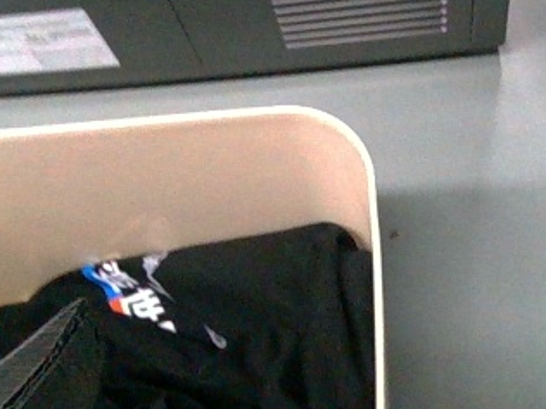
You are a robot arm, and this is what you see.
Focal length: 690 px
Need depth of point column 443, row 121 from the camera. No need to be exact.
63 cm
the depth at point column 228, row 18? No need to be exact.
60 cm
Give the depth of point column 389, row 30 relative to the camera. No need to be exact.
61 cm
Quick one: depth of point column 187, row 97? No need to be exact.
71 cm
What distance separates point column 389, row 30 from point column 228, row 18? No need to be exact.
15 cm
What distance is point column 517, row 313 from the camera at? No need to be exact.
54 cm
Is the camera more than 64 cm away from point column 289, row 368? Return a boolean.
False
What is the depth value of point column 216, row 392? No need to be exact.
51 cm
